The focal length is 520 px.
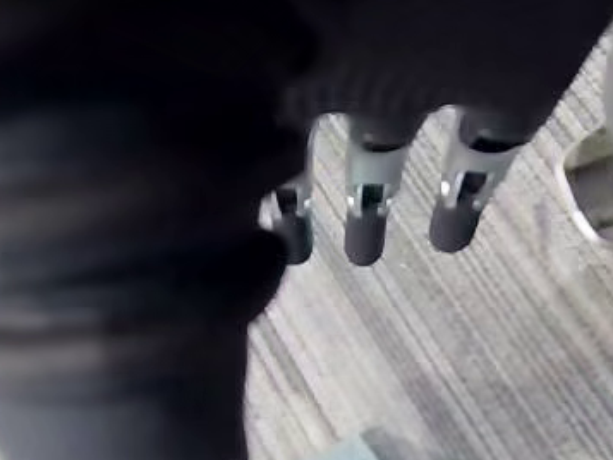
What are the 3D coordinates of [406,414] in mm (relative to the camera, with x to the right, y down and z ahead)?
(99, 184, 496)

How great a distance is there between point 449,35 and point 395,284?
44.6cm

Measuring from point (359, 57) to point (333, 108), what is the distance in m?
0.012

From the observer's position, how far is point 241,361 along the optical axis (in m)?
0.061

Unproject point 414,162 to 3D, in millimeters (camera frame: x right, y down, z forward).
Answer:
(100, -62, 493)

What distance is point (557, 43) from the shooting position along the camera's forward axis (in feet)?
0.248

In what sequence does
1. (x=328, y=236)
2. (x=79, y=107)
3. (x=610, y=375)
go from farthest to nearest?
(x=328, y=236) → (x=610, y=375) → (x=79, y=107)

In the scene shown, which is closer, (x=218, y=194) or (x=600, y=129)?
(x=218, y=194)

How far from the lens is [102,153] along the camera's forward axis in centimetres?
4.6

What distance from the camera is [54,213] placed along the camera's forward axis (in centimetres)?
4.5

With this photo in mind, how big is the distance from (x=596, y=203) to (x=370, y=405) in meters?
0.280

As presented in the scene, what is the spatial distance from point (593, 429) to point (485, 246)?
0.179 m

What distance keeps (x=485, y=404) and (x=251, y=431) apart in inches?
11.15

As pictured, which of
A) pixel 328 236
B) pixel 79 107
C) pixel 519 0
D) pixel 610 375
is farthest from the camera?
pixel 328 236

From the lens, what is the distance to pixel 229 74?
0.052 metres

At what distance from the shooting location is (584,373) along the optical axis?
415 mm

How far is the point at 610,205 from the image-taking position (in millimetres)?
400

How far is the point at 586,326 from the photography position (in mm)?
416

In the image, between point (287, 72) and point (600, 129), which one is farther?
point (600, 129)

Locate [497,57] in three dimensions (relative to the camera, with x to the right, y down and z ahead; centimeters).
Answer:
(2.6, -2.4, 7.5)

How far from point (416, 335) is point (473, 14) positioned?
1.481ft

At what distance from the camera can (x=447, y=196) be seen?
0.517 ft

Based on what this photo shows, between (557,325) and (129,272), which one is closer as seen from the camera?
(129,272)
